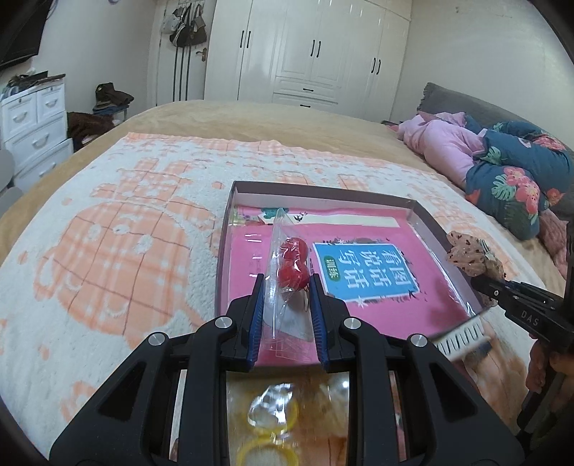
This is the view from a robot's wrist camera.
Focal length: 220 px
- Which is at a greater distance from the camera, point (345, 93) or point (98, 198)?
= point (345, 93)
- Can you tell me whether point (288, 175) or point (258, 385) is closer to the camera?
= point (258, 385)
- In this picture, how far from the camera is point (409, 148) in cm? No need to be exact. Digits only.
= 101
- What distance separates point (175, 224) from the camera in cm? No need to be exact. Digits only.
= 24
